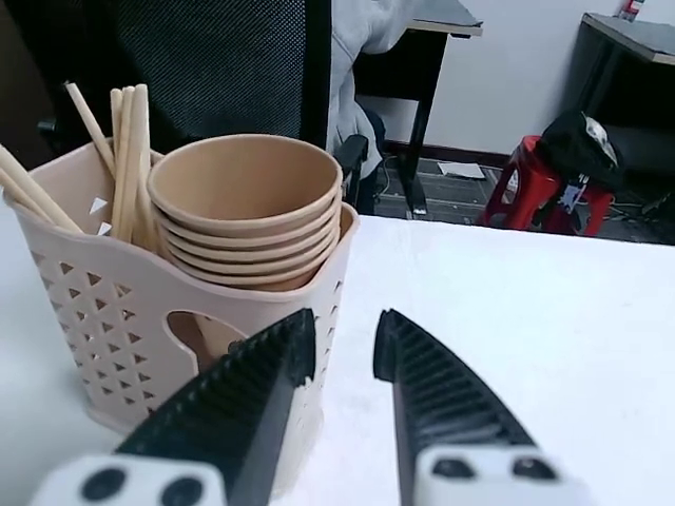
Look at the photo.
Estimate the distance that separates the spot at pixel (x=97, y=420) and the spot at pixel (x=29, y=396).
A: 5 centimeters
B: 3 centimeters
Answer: A: 5 centimeters
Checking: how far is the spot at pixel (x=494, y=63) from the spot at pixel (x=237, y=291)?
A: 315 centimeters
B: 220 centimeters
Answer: B: 220 centimeters
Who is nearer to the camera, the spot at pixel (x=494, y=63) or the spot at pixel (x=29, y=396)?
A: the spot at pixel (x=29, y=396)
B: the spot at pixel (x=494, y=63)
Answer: A: the spot at pixel (x=29, y=396)
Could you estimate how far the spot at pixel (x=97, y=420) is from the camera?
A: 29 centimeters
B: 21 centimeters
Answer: A: 29 centimeters
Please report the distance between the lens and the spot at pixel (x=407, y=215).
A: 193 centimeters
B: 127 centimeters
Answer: A: 193 centimeters
